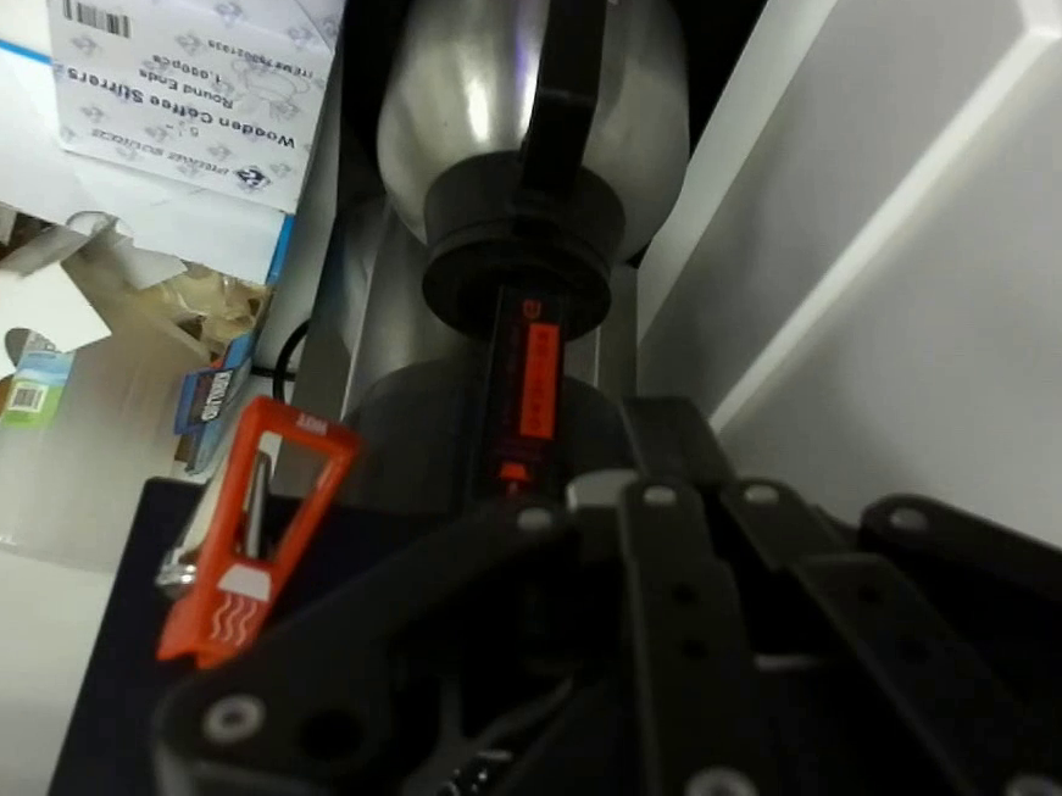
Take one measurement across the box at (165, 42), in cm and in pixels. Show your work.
Real size ~ 14.1 cm
Edge pixels: (49, 9), (325, 89)
Size in pixels = sqrt((325 - 49)**2 + (89 - 9)**2) = 287 px
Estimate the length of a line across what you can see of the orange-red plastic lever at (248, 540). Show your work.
Real size ~ 2.1 cm
Edge pixels: (210, 526), (299, 559)
Size in pixels = sqrt((299 - 210)**2 + (559 - 526)**2) = 95 px
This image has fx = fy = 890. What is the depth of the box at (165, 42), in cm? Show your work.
Distance from the camera = focal length * real size / size in pixels = 890 * 14.1 / 287 = 43.7 cm
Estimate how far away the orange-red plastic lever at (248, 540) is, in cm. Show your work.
Distance from the camera = focal length * real size / size in pixels = 890 * 2.1 / 95 = 19.7 cm
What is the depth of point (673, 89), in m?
0.44
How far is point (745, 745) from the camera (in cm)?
7.4
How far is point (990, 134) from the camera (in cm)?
34.4
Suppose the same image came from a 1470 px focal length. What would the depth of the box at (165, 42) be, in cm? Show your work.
Distance from the camera = focal length * real size / size in pixels = 1470 * 14.1 / 287 = 72.2 cm
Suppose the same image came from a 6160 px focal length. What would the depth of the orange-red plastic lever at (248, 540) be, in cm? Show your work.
Distance from the camera = focal length * real size / size in pixels = 6160 * 2.1 / 95 = 136.2 cm
